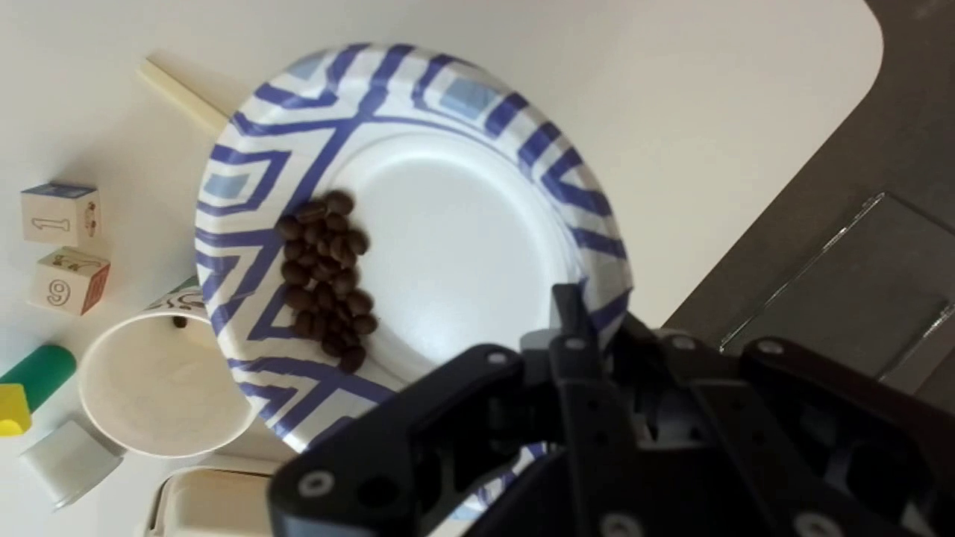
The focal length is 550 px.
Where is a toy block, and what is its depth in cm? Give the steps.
Position in the image: (57, 206)
Edge pixels: (61, 184), (61, 245)
Size in pixels = 245 - 184 = 61 px
True size ≈ 3.8 cm
Depth = focal length · true size / size in pixels = 550 · 3.8 / 61 = 34.3 cm
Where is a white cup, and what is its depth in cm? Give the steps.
Position in the image: (160, 396)
Edge pixels: (129, 318), (189, 456)
Size in pixels = √((189 - 129)² + (456 - 318)²) = 150 px
True size ≈ 8.5 cm
Depth = focal length · true size / size in pixels = 550 · 8.5 / 150 = 31.2 cm
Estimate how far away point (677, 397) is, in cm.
10.3
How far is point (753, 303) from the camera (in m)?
1.454
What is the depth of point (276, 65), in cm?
35.7
